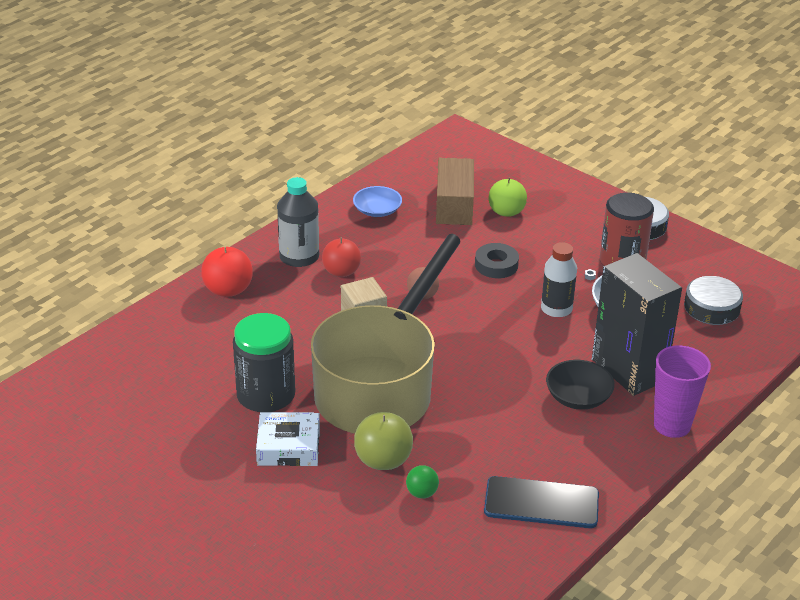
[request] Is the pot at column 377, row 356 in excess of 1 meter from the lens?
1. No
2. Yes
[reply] 2. Yes
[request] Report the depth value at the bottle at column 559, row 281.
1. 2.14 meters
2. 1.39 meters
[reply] 1. 2.14 meters
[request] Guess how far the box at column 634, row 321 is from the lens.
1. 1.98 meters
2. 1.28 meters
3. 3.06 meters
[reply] 1. 1.98 meters
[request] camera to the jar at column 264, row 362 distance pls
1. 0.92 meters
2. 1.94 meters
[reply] 2. 1.94 meters
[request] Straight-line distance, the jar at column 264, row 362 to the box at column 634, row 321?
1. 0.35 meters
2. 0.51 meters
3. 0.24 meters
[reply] 2. 0.51 meters
